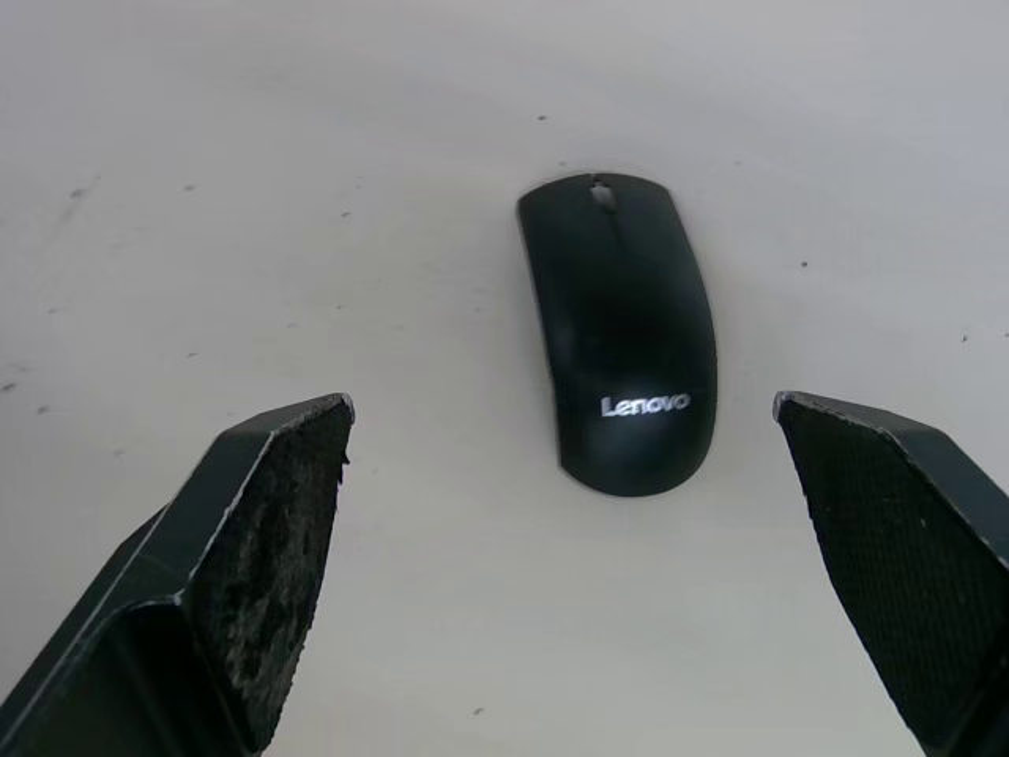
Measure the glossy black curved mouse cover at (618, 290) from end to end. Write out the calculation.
Actual span ≈ 10.6 cm
Edge pixels: (599, 175), (653, 492)
Apparent span = sqrt((653 - 599)^2 + (492 - 175)^2) = 322 px
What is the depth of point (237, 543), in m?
0.06
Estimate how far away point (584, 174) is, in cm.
21.3
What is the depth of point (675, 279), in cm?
18.7
